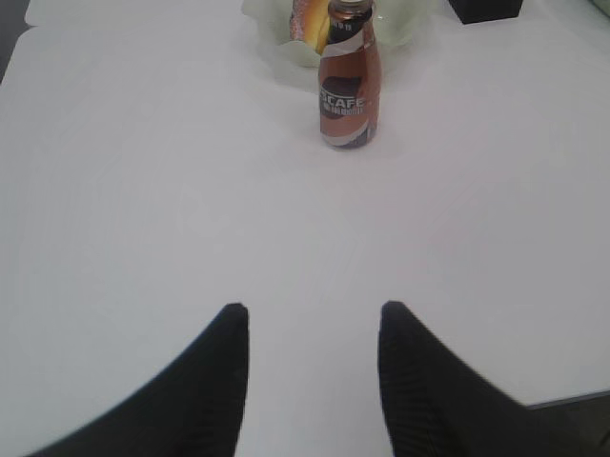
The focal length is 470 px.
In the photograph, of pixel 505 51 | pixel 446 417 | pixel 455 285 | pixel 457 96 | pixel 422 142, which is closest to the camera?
pixel 446 417

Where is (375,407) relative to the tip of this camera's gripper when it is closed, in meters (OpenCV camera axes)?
(0.046, 0.102, 0.205)

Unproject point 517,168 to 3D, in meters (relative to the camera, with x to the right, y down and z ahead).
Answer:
(0.199, -0.043, 0.444)

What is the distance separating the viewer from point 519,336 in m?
0.350

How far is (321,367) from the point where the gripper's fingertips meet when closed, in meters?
0.238

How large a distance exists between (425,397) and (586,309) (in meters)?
0.341

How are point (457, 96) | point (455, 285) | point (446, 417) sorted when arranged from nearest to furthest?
point (446, 417) → point (455, 285) → point (457, 96)

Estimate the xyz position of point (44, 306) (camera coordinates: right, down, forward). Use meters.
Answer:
(-0.213, 0.076, 0.385)

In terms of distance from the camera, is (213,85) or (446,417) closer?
(446,417)

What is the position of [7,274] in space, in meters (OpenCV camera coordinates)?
(-0.256, 0.052, 0.405)

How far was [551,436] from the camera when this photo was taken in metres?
0.066

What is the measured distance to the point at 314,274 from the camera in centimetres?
38.9

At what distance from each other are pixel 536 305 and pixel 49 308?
386mm

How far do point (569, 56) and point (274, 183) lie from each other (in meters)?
0.373

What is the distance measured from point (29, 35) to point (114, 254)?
1.302 ft

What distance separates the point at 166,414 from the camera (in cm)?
7.2

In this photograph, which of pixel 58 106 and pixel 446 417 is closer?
pixel 446 417

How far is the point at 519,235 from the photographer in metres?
0.401

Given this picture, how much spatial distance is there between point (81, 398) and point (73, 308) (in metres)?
0.075

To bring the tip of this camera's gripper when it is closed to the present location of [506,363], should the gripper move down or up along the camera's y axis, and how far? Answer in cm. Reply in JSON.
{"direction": "down", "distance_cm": 7.6}

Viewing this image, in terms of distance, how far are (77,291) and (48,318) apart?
0.094ft

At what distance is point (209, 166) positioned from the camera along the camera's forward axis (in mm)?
469

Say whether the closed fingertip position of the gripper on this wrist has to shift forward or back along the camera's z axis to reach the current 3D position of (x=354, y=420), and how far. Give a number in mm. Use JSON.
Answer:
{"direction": "forward", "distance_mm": 201}

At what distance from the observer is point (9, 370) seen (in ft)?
1.164

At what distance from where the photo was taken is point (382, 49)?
55.8 cm

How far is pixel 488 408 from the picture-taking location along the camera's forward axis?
0.073m

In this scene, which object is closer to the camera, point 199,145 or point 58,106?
point 199,145
